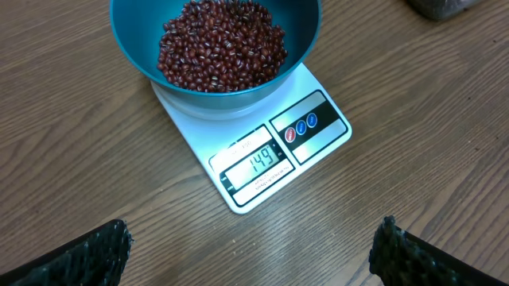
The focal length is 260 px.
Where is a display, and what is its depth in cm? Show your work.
Pixel: (257, 163)
Edge pixels: (230, 181), (274, 151)
Apparent size = sqrt((274 - 230)^2 + (181 - 151)^2) = 53 px
True size ≈ 5.1 cm
Depth = focal length * true size / apparent size = 260 * 5.1 / 53 = 25.0 cm
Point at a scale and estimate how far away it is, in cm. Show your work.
Pixel: (257, 143)
Edge pixels: (193, 151), (311, 73)
Apparent size = sqrt((311 - 193)^2 + (151 - 73)^2) = 141 px
True size ≈ 15.1 cm
Depth = focal length * true size / apparent size = 260 * 15.1 / 141 = 27.8 cm
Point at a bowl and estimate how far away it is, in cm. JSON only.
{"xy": [138, 16], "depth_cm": 22.6}
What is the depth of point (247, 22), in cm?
25.5
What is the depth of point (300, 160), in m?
0.26
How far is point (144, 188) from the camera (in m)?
0.26
